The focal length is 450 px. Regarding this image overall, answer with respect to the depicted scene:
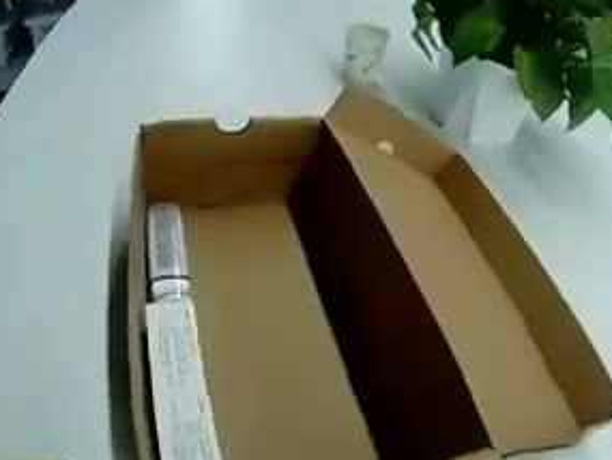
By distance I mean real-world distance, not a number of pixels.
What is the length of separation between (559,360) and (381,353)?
15.0cm

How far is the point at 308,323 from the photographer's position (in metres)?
0.32

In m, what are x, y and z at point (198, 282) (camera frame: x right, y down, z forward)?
(-0.081, 0.039, 0.334)

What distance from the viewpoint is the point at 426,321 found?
0.24 meters

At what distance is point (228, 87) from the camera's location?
0.60 metres

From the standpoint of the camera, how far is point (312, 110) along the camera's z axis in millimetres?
580

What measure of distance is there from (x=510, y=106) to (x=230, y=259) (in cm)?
42.5

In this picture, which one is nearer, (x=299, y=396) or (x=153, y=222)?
(x=299, y=396)

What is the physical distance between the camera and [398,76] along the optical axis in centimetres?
73.5

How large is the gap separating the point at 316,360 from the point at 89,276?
18.7 centimetres

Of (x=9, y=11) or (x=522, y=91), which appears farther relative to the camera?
(x=9, y=11)

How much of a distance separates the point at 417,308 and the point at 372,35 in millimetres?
529

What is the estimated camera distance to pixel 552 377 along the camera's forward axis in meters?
0.30

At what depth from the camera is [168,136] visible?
0.34 meters

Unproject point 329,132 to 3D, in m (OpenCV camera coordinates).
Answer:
(0.019, -0.079, 0.360)

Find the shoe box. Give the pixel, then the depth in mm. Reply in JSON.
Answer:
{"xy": [344, 332], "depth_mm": 319}

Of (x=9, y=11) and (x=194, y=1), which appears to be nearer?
(x=194, y=1)

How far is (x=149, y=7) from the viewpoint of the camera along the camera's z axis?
2.898 ft
